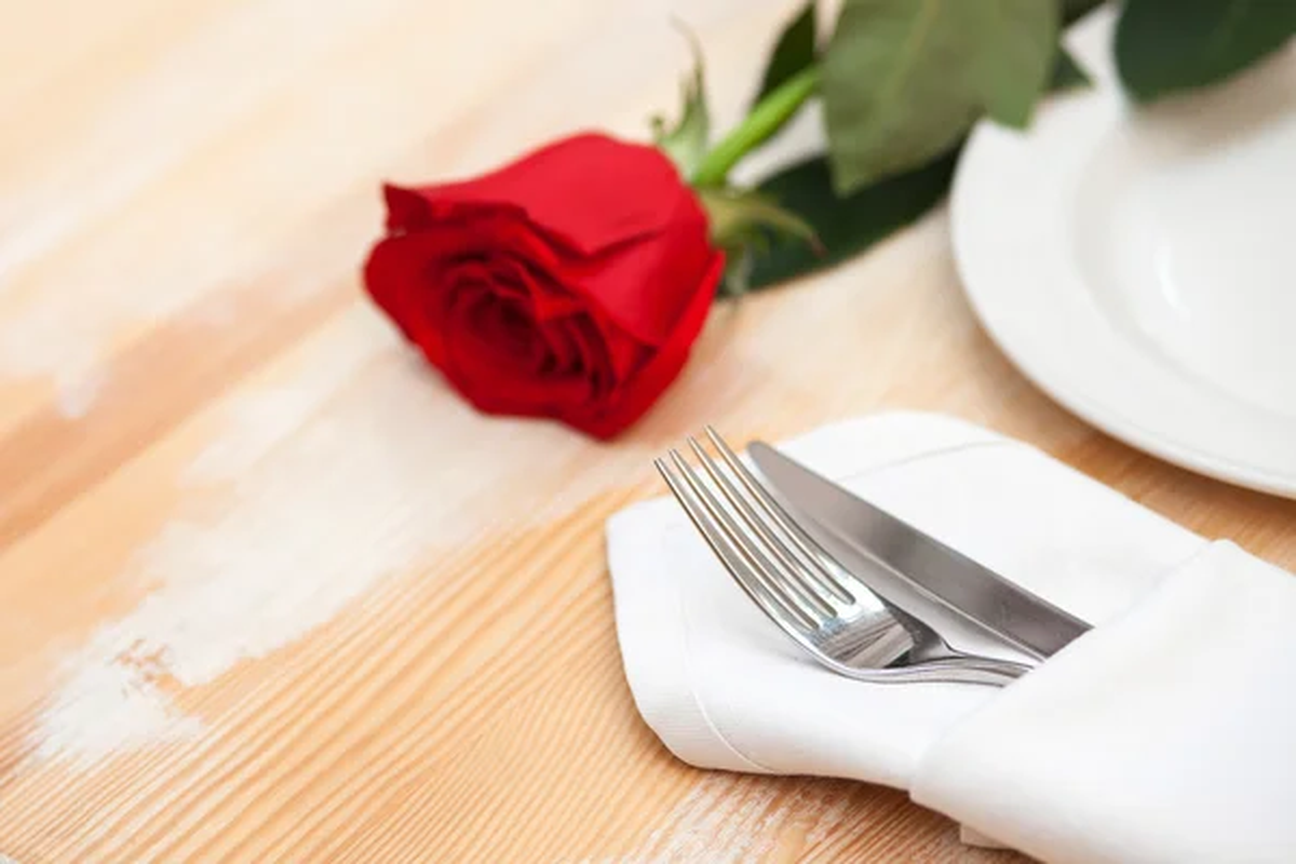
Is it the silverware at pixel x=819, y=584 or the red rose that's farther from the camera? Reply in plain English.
My answer is the red rose.

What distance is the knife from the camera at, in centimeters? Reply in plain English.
Somewhere near 41.7cm.

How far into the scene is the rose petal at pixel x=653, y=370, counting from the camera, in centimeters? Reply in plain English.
Its depth is about 47.3cm.

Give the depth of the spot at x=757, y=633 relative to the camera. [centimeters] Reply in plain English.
It's about 42.0cm away.

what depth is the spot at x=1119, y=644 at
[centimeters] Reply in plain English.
That's 38.1cm.

